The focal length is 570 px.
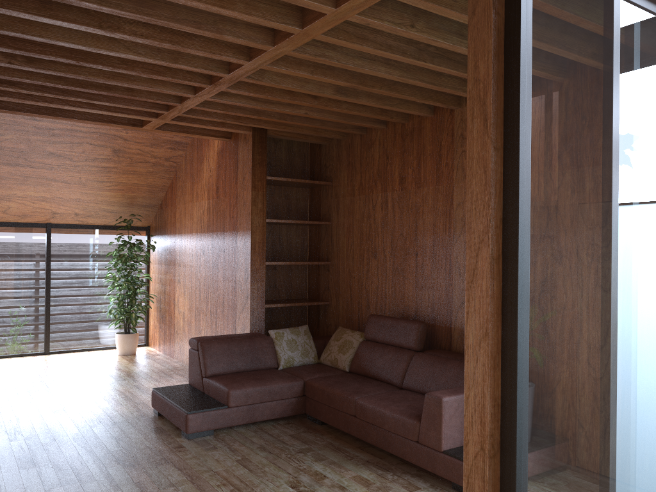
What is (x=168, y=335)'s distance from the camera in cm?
672

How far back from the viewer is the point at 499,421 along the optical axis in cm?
175

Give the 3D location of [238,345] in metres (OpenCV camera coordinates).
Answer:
(-0.78, 0.76, 4.49)

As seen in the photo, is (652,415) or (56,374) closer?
(652,415)

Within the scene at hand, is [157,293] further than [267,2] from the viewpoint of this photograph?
Yes

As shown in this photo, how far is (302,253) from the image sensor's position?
5716 mm

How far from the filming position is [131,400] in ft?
15.6

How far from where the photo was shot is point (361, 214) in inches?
198

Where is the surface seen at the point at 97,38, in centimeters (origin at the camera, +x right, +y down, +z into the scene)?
(-124, -109, 293)

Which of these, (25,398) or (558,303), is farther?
(25,398)

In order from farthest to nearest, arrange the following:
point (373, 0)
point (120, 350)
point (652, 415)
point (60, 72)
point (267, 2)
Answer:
1. point (120, 350)
2. point (60, 72)
3. point (267, 2)
4. point (373, 0)
5. point (652, 415)

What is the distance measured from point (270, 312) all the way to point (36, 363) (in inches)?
110

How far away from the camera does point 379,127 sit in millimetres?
4704

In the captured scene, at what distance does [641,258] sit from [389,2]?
1719 mm

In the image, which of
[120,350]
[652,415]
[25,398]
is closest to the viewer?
[652,415]

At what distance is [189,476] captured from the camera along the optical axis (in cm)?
316

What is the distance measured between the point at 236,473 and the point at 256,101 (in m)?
2.48

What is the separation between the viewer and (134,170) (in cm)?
635

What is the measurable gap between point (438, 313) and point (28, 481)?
279 cm

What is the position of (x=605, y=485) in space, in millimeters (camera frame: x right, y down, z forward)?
(707, 625, 1499)

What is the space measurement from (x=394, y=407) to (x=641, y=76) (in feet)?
8.24

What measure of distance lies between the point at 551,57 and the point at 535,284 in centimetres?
66

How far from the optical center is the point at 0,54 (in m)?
3.17
